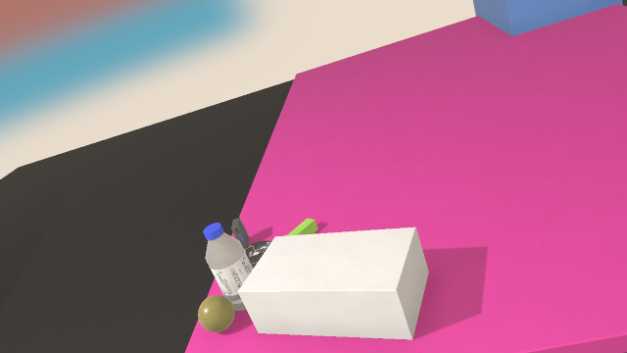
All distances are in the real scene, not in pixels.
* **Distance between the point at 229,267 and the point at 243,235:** 0.20 m
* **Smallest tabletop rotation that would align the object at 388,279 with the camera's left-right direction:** 22°
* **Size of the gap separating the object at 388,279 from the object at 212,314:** 0.05 m
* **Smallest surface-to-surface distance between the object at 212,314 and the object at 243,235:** 0.19 m
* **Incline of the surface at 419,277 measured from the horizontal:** 90°
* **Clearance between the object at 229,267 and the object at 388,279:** 0.03 m
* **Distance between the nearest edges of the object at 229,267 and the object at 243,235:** 0.13 m
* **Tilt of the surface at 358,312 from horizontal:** 90°
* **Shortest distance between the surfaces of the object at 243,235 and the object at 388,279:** 0.17 m
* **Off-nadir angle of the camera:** 66°
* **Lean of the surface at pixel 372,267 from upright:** 90°
